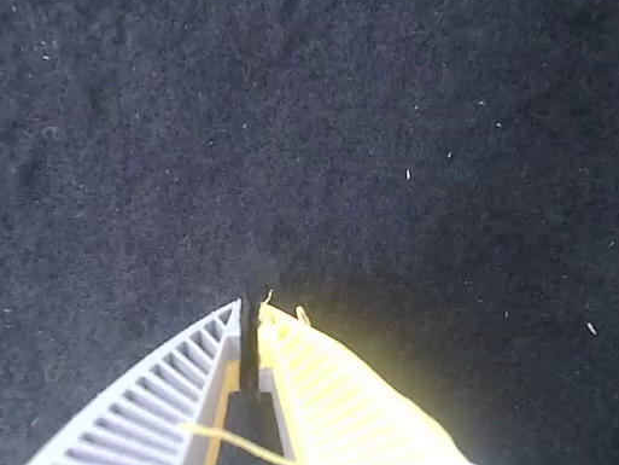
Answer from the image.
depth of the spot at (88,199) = 0.132 m
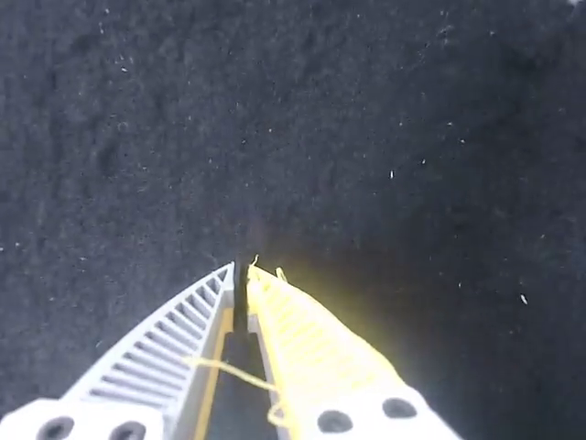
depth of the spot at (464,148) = 0.133 m
